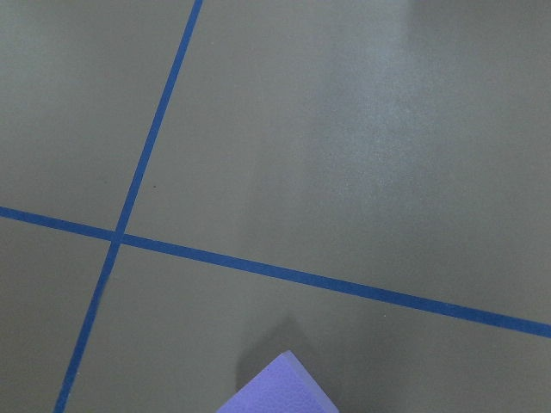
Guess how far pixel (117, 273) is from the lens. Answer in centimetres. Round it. 38 cm.
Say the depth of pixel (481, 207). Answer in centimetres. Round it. 35 cm.
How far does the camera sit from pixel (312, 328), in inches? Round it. 13 in.
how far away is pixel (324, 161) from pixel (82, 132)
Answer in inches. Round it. 10 in.
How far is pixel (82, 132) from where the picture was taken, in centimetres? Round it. 43 cm.
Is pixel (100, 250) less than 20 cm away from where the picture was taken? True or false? False.
